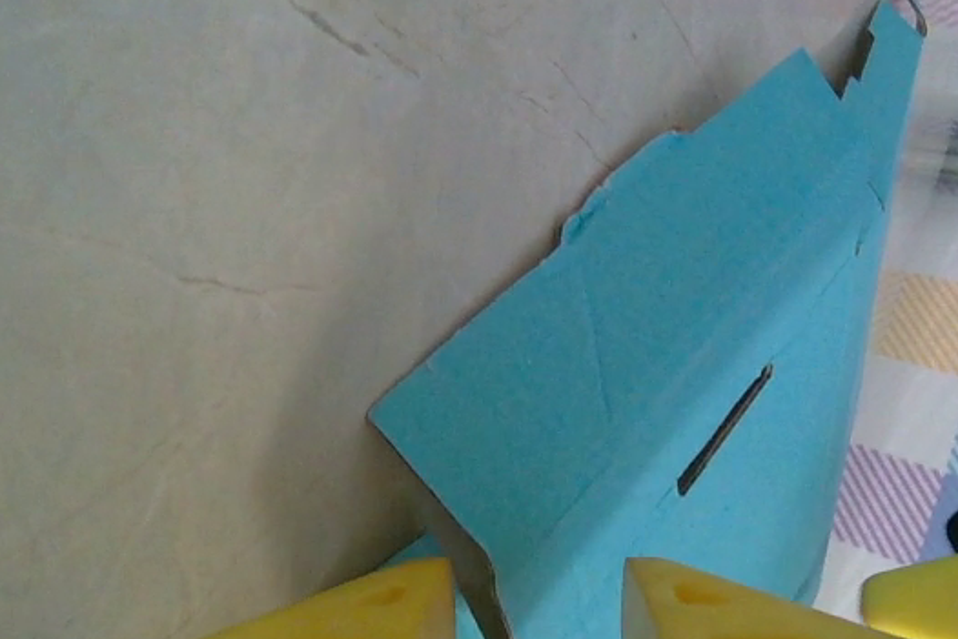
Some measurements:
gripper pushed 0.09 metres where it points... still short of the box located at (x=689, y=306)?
no
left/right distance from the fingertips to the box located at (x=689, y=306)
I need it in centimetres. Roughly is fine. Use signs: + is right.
3
